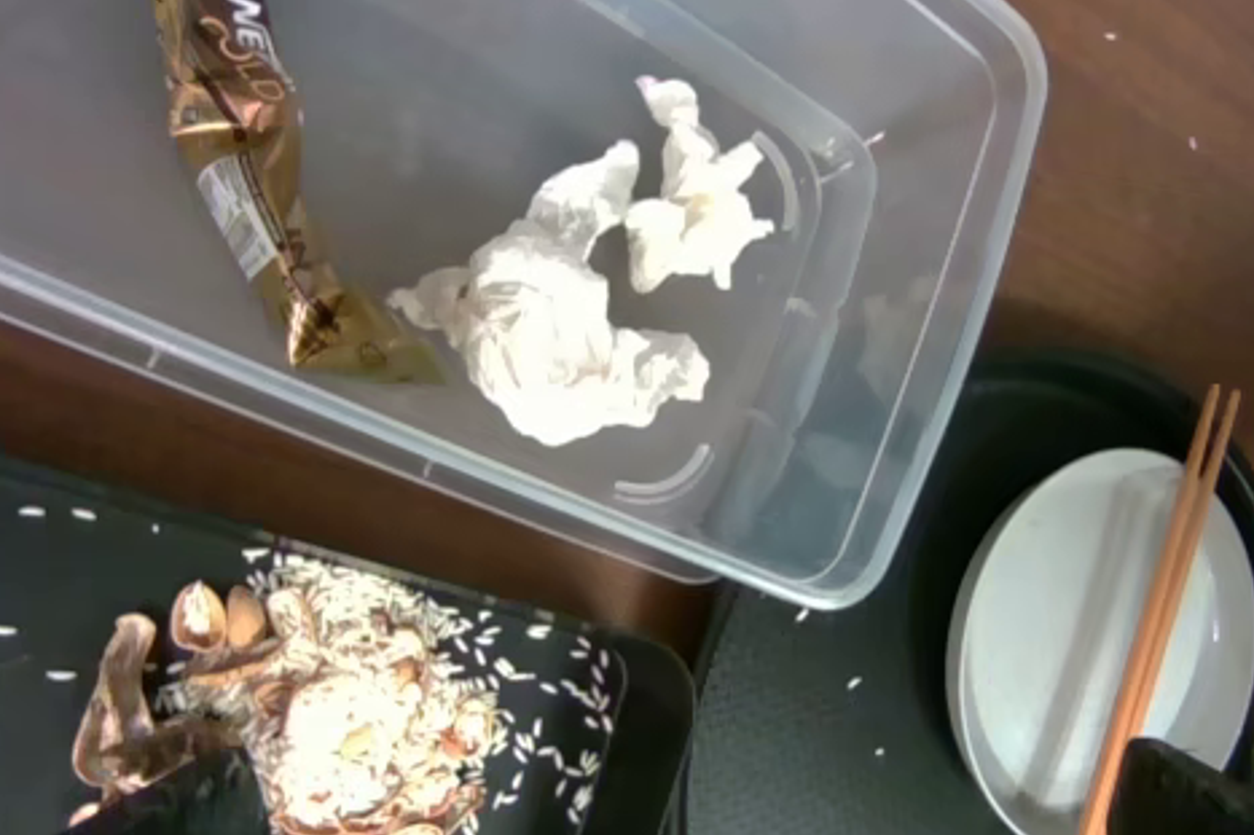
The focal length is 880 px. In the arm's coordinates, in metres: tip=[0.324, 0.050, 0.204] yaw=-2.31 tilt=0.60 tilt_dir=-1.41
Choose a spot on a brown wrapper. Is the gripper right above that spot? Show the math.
Brown wrapper: at (229, 87)
Going straight down, the gripper lands at: (442, 585)
Error right in the picture ≈ -0.061 m
Error up in the picture ≈ 0.142 m
Picture right, in the arm's axes = (cos(yaw), sin(yaw)) = (cos(-2.31), sin(-2.31)) = (-0.674, -0.739)
Picture up, in the arm's axes = (-sin(yaw), cos(yaw)) = (0.739, -0.674)
Move = error right * picture right + error up * picture up = -0.061 * (-0.674, -0.739) + 0.142 * (0.739, -0.674) = (0.146, -0.051) m
Target = tip + move = (0.324, 0.050) + (0.146, -0.051) = (0.470, -0.001) m
Distance to move = sqrt(0.146^2 + (-0.051)^2) = 0.155 m
Lined up (within 0.02 m)? 0.155 >= 0.02, so no
